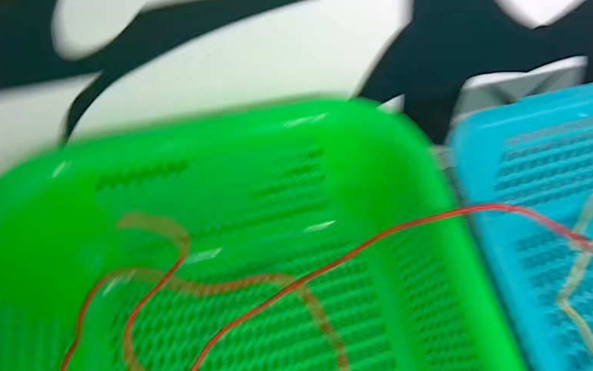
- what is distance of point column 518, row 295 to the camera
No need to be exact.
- 252 mm
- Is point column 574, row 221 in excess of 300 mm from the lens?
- yes
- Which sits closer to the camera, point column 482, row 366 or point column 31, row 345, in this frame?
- point column 482, row 366
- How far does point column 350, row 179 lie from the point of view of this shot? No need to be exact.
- 368 mm
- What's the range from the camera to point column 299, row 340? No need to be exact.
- 355 mm
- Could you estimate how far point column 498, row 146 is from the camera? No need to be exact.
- 330 mm
